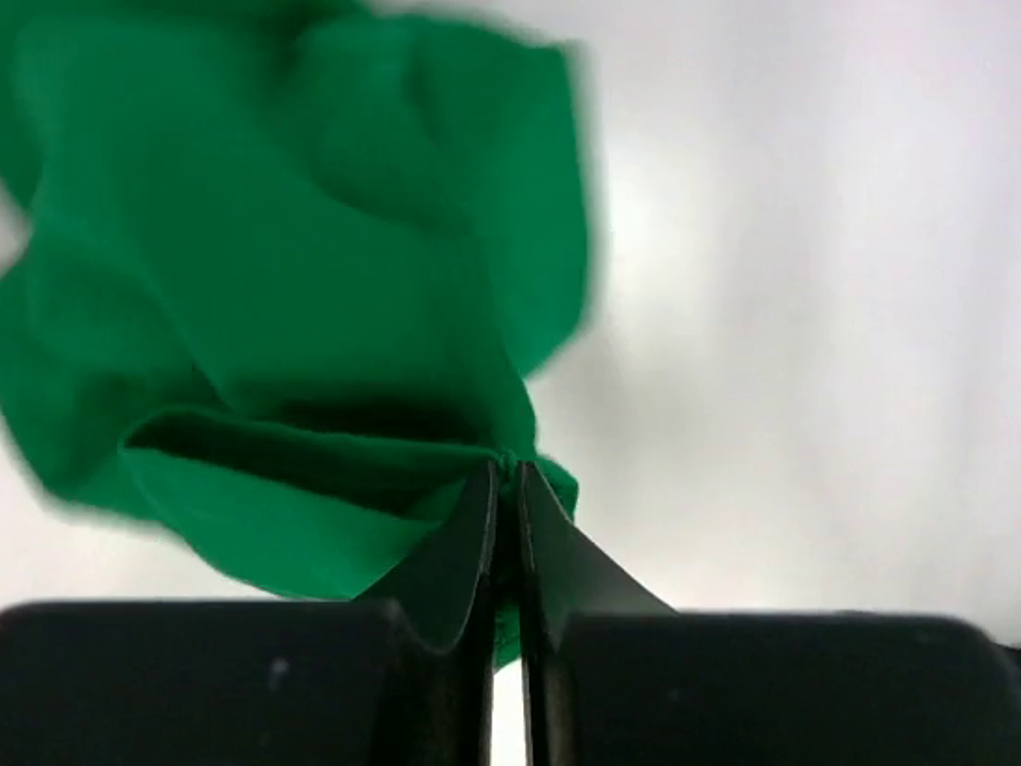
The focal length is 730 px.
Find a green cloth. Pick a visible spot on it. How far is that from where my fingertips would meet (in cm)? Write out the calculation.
Where the fingertips would meet: at (505, 479), depth ≈ 14.9 cm
Green cloth: at (282, 218), depth ≈ 22.1 cm
Forward = object depth - fingertip depth = 22.1 - 14.9 = 7.2 cm
Right of the fingertips ≈ -6.9 cm
Down from the fingertips ≈ -7.0 cm
Distance = √(forward² + right² + down²) = √(7.2² + (-6.9)² + (-7.0)²) = 12.2 cm
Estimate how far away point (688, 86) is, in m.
0.312
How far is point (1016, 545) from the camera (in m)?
0.451
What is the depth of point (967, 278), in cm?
37.8
